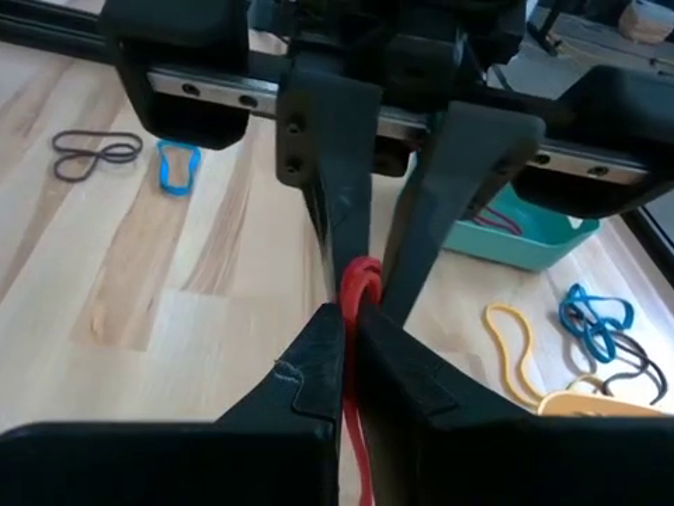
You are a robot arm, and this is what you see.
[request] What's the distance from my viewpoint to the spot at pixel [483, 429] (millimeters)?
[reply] approx. 49 mm
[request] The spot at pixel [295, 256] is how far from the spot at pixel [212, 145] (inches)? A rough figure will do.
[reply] approx. 7 in
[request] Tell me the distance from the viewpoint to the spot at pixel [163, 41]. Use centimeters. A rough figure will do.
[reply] approx. 13 cm
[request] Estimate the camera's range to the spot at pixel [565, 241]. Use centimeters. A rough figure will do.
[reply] approx. 40 cm
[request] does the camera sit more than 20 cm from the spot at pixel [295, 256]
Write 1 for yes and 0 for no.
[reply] 1
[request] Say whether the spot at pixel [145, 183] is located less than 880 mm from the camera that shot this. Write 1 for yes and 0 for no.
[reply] 1
